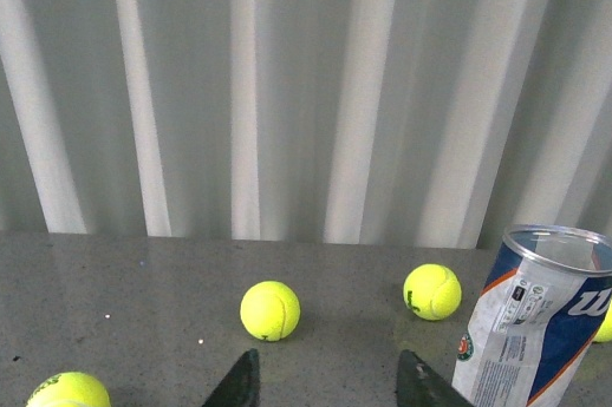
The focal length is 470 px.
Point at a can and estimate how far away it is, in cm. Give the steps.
Position in the image: (538, 315)
Edge pixels: (475, 307), (585, 352)
Size in the image = √((585 - 475)² + (352 - 307)²) = 119 px
True size ≈ 8.3 cm
Distance = focal length · true size / size in the image = 470 · 8.3 / 119 = 32.8 cm
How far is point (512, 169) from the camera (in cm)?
70.7
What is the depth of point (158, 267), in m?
0.664
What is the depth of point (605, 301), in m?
0.310
